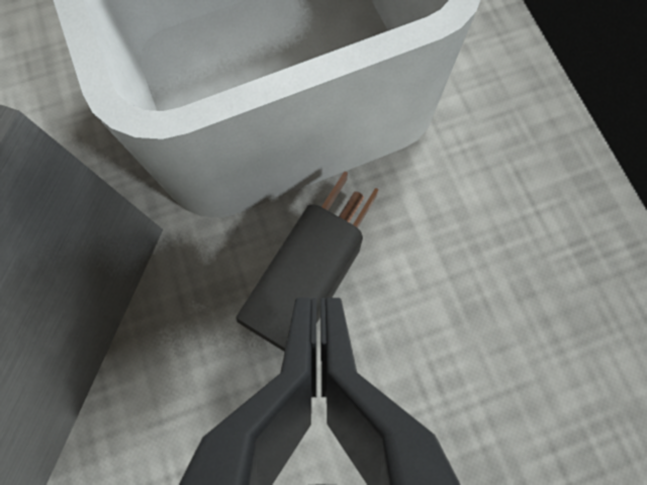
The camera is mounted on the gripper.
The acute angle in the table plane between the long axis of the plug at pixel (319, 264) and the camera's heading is 34 degrees.
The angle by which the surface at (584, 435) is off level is 0 degrees.
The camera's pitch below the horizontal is 75 degrees.
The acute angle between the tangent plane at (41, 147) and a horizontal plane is 90 degrees.
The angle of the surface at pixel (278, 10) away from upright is 90 degrees.
